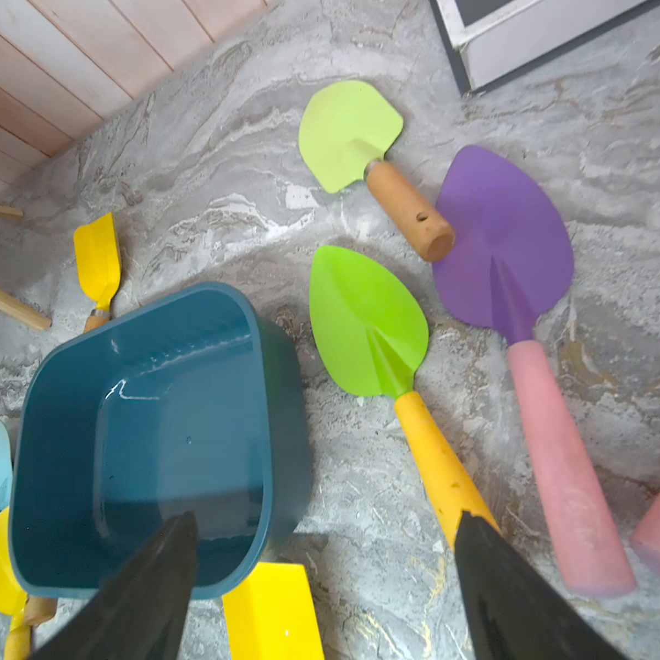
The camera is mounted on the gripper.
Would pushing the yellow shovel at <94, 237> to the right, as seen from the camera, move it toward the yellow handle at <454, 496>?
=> Yes
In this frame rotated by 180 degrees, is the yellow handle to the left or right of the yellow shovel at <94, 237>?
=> Left
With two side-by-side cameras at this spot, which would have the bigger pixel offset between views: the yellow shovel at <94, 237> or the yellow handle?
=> The yellow handle
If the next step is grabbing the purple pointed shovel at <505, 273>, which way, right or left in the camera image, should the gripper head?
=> Right
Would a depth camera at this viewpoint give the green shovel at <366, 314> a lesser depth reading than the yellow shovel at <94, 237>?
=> Yes
